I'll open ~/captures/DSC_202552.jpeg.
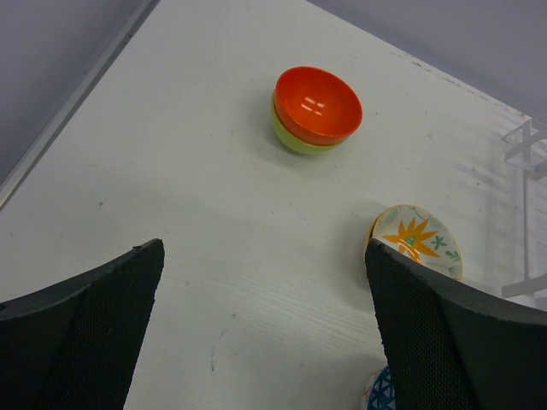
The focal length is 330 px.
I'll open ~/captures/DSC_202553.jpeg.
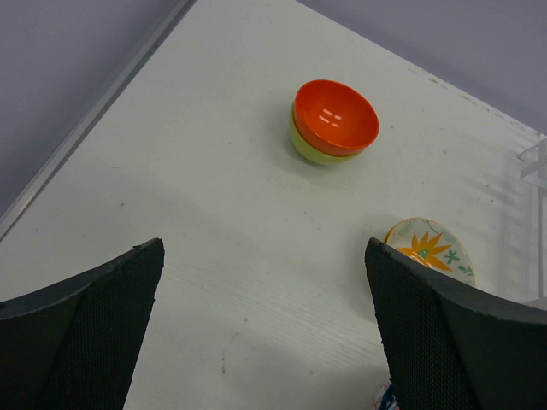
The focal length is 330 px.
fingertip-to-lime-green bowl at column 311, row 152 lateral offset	Right by 5.1 centimetres
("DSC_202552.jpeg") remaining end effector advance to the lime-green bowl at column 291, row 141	25.4 centimetres
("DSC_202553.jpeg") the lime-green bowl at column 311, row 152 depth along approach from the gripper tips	24.8 centimetres
